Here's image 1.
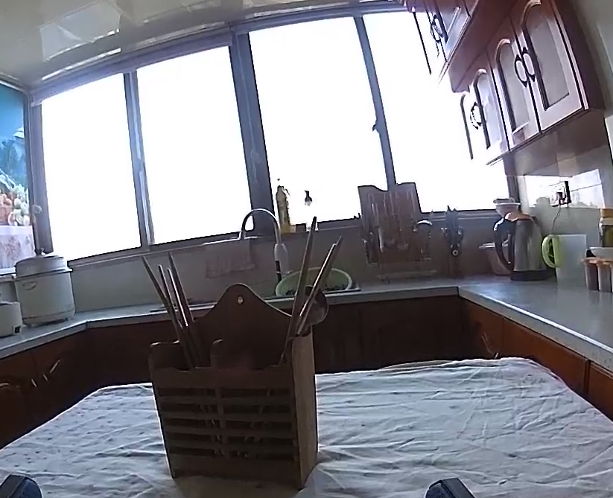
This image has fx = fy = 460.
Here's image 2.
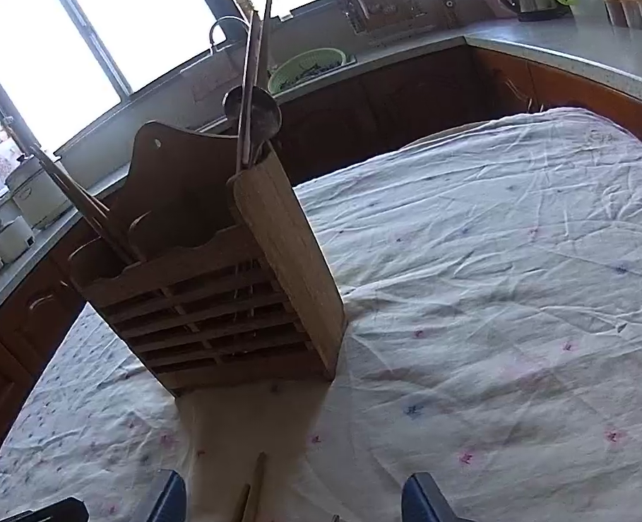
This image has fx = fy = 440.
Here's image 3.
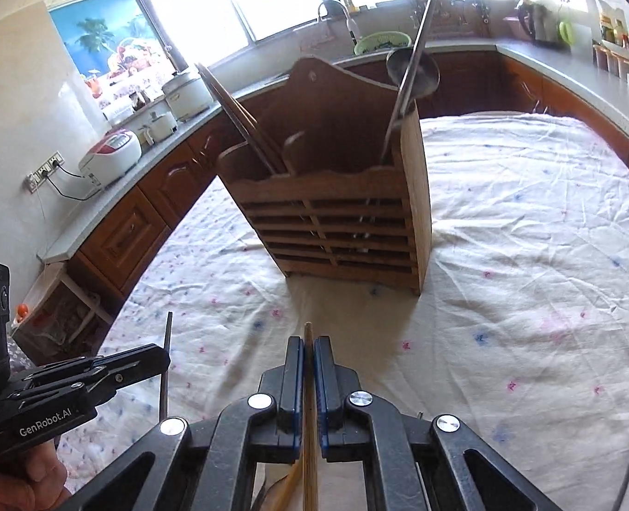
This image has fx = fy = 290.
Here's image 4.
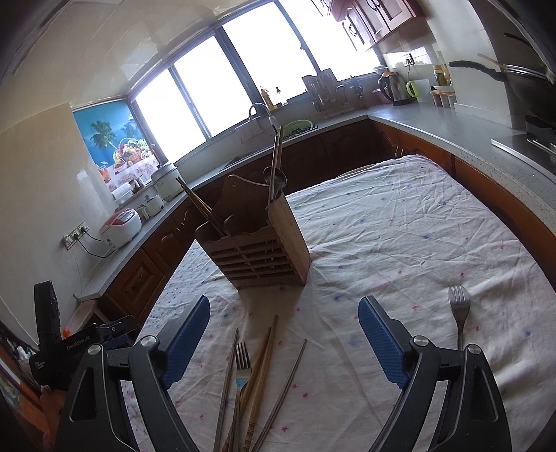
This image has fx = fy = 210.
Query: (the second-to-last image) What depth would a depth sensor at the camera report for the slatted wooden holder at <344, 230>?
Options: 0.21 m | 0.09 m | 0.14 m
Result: 0.21 m
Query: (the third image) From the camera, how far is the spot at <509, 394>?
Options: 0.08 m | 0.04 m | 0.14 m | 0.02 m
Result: 0.14 m
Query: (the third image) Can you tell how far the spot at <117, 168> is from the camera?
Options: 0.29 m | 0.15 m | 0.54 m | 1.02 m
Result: 1.02 m
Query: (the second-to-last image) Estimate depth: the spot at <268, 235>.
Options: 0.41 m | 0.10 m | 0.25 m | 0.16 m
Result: 0.25 m
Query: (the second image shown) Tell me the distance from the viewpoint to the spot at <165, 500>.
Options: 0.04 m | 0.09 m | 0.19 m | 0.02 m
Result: 0.09 m
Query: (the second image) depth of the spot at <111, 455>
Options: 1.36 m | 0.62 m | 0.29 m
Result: 0.29 m
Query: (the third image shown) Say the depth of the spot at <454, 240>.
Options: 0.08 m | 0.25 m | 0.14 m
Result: 0.25 m
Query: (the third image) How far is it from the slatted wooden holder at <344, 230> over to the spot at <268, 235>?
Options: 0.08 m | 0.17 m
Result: 0.08 m
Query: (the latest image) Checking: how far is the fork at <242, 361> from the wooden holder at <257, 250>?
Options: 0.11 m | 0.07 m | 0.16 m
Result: 0.16 m
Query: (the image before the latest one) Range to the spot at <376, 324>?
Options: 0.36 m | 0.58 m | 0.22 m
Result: 0.22 m
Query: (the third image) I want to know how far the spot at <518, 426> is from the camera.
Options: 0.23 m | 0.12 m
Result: 0.12 m
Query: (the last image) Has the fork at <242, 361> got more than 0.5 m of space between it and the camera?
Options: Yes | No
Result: No
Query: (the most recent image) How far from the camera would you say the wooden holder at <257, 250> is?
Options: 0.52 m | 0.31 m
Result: 0.31 m
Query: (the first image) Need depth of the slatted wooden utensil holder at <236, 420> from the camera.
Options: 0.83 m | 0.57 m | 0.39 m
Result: 0.39 m
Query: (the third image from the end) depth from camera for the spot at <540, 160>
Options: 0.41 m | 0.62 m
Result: 0.41 m
